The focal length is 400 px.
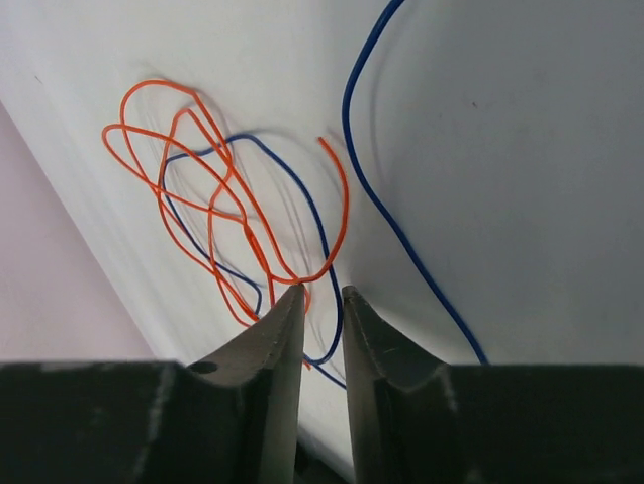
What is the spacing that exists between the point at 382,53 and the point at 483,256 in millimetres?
56

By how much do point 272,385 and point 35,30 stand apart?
328mm

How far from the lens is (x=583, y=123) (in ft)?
0.234

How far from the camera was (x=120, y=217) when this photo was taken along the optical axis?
1.219 ft

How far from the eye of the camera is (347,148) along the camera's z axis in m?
0.117

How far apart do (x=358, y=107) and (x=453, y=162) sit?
30 mm

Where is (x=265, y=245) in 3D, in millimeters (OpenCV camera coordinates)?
(-26, 2, 185)

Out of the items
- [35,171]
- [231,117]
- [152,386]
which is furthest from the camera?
[35,171]

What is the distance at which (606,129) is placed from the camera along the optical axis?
6.9cm

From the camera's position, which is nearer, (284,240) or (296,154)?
(296,154)

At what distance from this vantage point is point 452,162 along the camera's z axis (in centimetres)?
9.5

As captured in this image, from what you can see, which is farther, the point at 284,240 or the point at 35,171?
the point at 35,171

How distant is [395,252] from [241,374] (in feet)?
0.229

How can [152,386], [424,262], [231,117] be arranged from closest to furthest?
[152,386]
[424,262]
[231,117]

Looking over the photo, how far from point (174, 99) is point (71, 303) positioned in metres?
0.637

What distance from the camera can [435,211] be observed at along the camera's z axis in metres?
0.106

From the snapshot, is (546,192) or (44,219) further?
(44,219)

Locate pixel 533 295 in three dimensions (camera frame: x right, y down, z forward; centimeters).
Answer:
(5.2, 1.3, 9.7)

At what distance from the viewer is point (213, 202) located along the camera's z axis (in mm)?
203

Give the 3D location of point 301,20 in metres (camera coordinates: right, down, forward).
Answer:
(-0.005, -0.059, 0.106)

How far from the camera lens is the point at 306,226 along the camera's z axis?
0.154m

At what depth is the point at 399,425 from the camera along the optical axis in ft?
0.151

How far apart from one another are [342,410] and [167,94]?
0.187 meters
